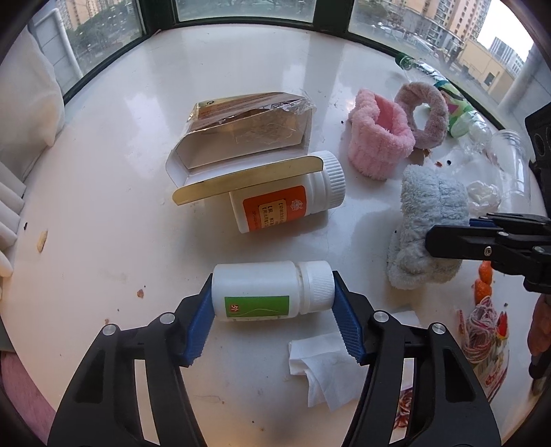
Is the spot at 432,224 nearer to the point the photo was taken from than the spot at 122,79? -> yes
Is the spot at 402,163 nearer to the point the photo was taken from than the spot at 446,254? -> no
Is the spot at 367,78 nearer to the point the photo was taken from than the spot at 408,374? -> no
